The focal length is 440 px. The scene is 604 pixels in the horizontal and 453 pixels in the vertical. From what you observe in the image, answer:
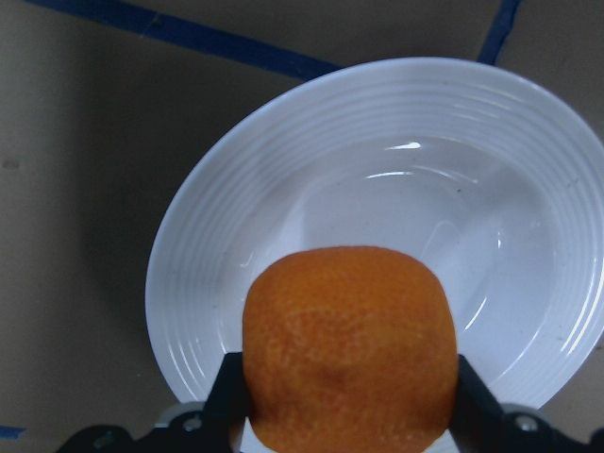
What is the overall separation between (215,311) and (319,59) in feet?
0.400

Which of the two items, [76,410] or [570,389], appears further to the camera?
[570,389]

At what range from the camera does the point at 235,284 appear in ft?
0.672

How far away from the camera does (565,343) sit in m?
0.224

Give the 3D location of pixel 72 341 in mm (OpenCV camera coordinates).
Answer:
(-122, 60, 227)

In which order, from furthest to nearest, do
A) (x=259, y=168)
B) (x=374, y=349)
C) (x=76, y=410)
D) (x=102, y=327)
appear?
(x=76, y=410) → (x=102, y=327) → (x=259, y=168) → (x=374, y=349)

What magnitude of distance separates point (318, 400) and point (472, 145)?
116 mm

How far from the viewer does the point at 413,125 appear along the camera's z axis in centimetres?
16.8

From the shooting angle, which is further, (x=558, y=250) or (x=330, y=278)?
(x=558, y=250)

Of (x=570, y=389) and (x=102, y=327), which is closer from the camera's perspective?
(x=102, y=327)

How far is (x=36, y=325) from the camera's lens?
0.221 meters

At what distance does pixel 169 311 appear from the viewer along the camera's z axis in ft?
0.643

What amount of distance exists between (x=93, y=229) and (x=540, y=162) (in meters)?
0.197

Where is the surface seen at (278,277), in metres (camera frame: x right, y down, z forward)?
(-0.009, 0.017, 0.140)

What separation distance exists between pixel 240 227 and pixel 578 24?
16.8 cm

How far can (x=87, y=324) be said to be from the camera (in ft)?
0.734

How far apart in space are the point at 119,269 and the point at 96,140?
64mm

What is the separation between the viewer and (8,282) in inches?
8.24

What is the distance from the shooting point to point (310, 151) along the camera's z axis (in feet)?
0.557

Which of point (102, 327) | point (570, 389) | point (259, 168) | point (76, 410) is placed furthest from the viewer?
point (570, 389)

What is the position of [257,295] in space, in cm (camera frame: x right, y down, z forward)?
(-1.6, 2.3, 14.0)

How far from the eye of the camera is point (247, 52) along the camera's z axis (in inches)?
6.92

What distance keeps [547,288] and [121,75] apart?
21.6cm
